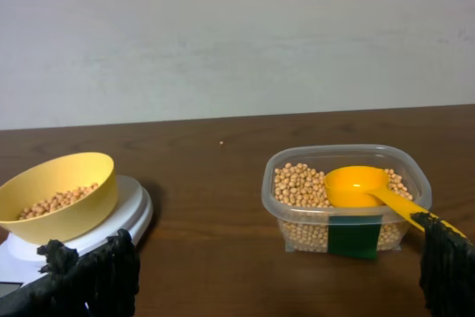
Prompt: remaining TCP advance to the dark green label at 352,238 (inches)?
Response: 5.4 in

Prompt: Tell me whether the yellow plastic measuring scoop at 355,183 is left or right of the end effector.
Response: Right

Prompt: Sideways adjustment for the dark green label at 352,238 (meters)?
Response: 0.073 m to the right

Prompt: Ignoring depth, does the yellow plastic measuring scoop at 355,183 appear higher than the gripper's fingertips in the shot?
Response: Yep

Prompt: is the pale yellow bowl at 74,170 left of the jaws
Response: Yep

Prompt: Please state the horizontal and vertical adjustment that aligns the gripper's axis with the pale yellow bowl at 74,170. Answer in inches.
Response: 9.8 in to the left; 3.6 in down

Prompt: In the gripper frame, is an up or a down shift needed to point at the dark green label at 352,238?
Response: Down

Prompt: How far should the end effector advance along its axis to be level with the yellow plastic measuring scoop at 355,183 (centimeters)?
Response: 19.6 cm

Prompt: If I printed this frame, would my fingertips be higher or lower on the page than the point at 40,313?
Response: Higher

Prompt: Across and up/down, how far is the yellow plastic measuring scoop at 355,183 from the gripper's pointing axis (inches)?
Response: 3.4 in to the right; 3.2 in down

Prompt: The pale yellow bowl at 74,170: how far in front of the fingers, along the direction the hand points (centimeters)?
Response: 24.1 cm

